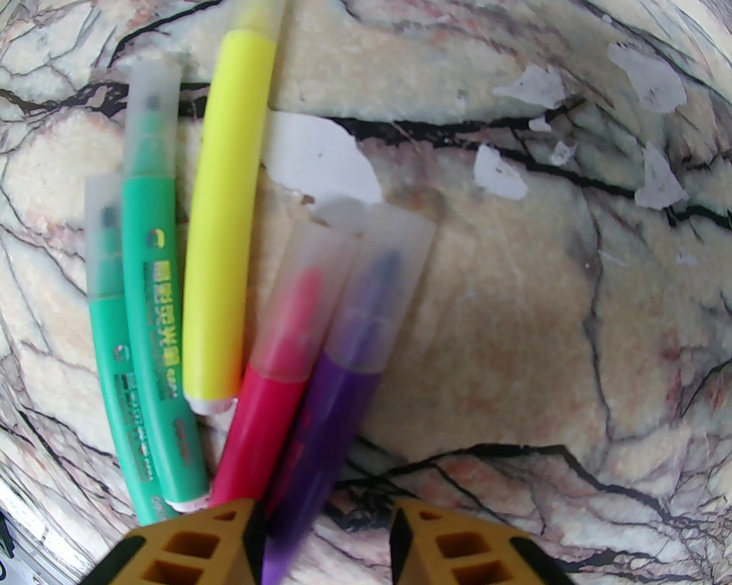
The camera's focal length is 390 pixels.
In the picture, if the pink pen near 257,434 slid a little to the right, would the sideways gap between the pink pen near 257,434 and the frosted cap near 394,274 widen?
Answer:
no
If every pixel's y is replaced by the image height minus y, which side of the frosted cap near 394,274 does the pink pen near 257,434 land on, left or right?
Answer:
left
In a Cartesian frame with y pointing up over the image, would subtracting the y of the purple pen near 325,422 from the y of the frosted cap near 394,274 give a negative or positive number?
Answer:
positive
